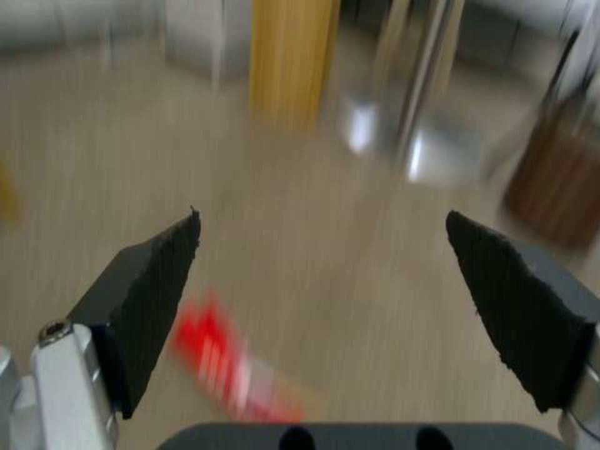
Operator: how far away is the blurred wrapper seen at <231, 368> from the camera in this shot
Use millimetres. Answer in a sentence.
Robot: Looking through the camera, the blurred wrapper seen at <231, 368> is about 458 millimetres away.
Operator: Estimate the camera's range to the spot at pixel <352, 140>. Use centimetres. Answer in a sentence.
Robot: The spot at pixel <352, 140> lies at roughly 98.0 centimetres from the camera.
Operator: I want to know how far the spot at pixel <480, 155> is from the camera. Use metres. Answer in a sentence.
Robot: The estimated depth of the spot at pixel <480, 155> from the camera is 1.048 metres.
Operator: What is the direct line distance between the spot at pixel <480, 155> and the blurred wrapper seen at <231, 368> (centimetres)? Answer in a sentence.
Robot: Taking depth into account, the spot at pixel <480, 155> and the blurred wrapper seen at <231, 368> are 99.7 centimetres apart.
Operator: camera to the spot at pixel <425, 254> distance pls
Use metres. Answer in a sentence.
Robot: The distance between the lens and the spot at pixel <425, 254> is 0.694 metres.
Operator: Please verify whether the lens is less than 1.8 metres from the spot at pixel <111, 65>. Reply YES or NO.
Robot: YES
